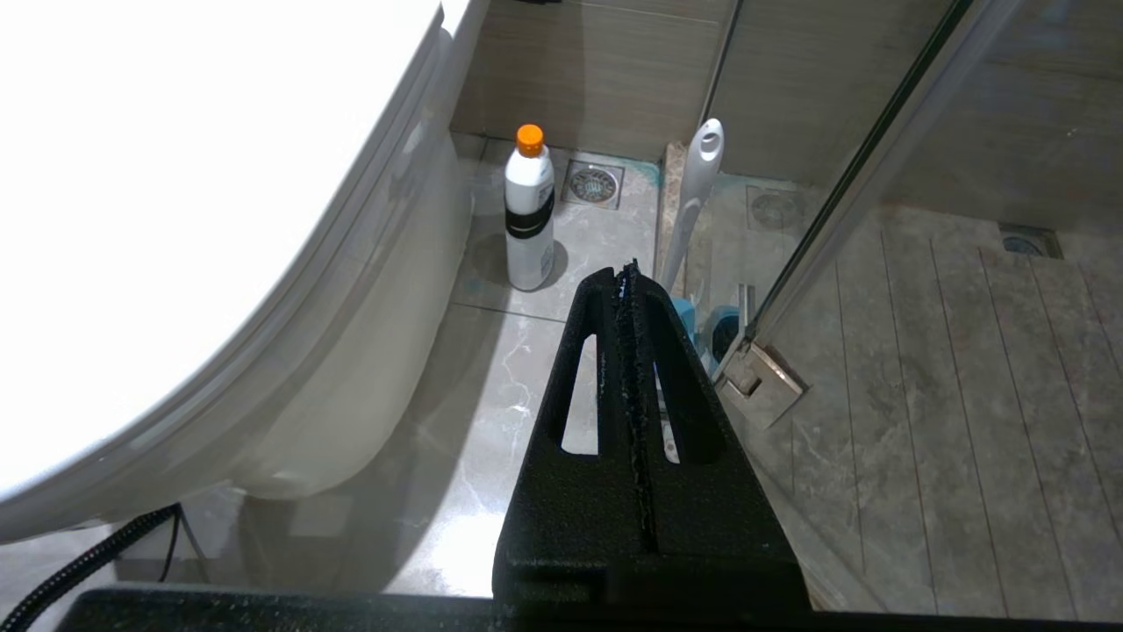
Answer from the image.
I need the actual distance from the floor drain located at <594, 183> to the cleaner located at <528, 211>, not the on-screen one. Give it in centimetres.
Around 29.2 centimetres
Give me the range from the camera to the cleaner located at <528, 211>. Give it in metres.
Around 0.703 metres
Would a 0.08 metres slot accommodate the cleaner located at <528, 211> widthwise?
Yep
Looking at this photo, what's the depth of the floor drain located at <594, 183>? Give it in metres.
Around 0.962 metres
